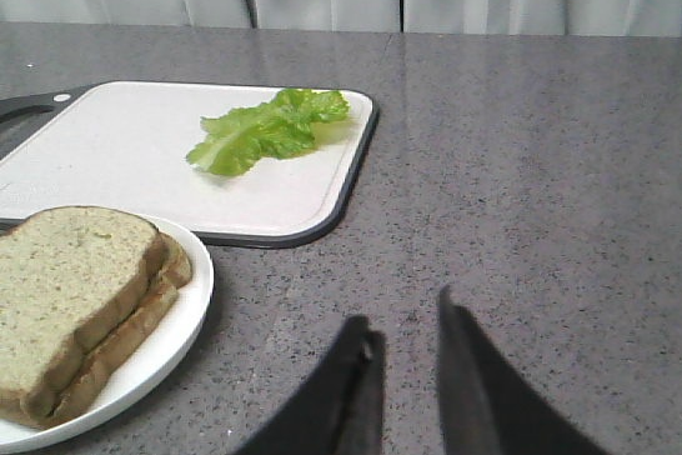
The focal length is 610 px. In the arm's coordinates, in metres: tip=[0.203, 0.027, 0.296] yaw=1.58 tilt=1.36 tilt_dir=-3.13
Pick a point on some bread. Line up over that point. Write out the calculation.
Bread: at (90, 275)
Going straight down, the gripper lands: below the image
Error right in the image ~ -0.188 m
Error up in the image ~ 0.195 m
Image right, in the arm's axes = (cos(yaw), sin(yaw)) = (cos(1.58), sin(1.58)) = (-0.009, 1.000)
Image up, in the arm's axes = (-sin(yaw), cos(yaw)) = (-1.000, -0.009)
Move = error right * image right + error up * image up = -0.188 * (-0.009, 1.000) + 0.195 * (-1.000, -0.009) = (-0.193, -0.190) m
Target = tip + move = (0.203, 0.027) + (-0.193, -0.190) = (0.010, -0.163) m
Length of the move = sqrt((-0.193)**2 + (-0.190)**2) = 0.271 m
Lined up already (within 0.02 m)? 0.271 >= 0.02, so no
